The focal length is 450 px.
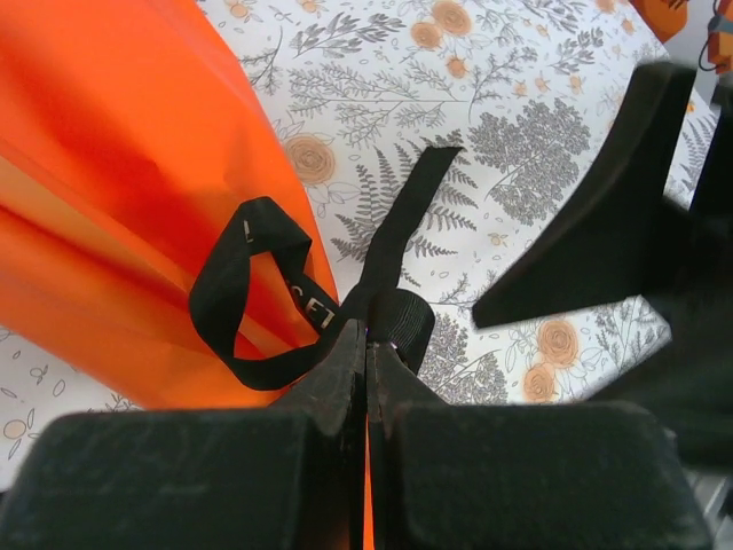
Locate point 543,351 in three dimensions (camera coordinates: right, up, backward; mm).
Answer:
(140, -58, -345)

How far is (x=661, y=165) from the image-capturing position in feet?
0.54

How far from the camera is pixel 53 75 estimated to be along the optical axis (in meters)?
0.19

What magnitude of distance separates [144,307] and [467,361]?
218 millimetres

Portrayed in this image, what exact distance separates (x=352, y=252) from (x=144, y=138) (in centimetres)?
15.4

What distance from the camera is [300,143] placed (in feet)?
1.06

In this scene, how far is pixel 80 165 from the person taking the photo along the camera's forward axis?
194 millimetres

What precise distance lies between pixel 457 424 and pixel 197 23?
27.5 cm

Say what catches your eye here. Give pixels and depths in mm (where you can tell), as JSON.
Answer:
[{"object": "ribbon strand", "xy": [393, 245]}, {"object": "black ribbon", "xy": [235, 300], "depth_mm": 161}]

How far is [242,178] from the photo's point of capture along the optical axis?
0.709 ft

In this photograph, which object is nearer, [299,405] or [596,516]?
[596,516]

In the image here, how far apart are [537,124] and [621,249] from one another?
266 mm

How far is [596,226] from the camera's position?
0.18 metres

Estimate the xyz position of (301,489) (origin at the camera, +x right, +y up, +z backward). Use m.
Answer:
(-0.005, -0.017, -0.035)

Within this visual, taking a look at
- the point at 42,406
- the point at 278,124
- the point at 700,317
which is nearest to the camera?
the point at 700,317

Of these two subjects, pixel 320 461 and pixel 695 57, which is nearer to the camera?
pixel 320 461

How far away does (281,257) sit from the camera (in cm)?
22.3

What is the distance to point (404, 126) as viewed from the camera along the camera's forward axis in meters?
0.36
